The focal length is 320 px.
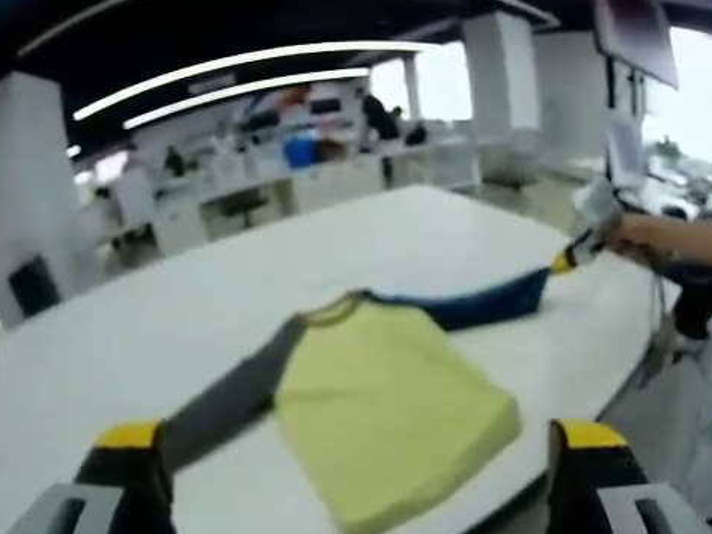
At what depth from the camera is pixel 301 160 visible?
2592 mm

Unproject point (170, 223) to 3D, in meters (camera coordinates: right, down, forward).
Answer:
(-1.422, -0.358, 2.162)

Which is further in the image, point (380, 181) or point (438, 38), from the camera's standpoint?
point (438, 38)

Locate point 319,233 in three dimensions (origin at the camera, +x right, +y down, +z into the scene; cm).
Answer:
(-11.8, -10.9, 104.0)

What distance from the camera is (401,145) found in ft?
10.275

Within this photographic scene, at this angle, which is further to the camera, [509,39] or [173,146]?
[173,146]

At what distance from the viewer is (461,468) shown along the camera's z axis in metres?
0.290

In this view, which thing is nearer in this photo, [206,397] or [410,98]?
[206,397]

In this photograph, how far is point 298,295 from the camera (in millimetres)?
704

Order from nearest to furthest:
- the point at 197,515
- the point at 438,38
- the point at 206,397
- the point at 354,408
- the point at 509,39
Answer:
the point at 197,515 → the point at 354,408 → the point at 206,397 → the point at 509,39 → the point at 438,38

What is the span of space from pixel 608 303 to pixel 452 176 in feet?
7.180

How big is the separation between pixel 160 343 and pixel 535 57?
5.750 meters

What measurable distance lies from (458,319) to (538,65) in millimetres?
5366

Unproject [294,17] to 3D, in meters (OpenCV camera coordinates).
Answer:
(-0.865, -3.566, 3.460)

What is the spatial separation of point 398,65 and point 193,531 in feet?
22.728

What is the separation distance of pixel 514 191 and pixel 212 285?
147.45 inches

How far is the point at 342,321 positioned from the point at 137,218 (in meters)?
2.297

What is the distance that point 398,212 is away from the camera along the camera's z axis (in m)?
1.125

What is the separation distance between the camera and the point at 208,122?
5.434 metres

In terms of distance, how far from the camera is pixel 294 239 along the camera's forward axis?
3.369ft

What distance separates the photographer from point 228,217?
3.216 meters

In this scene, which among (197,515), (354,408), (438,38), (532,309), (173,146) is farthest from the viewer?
(173,146)

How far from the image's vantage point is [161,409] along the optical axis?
424mm
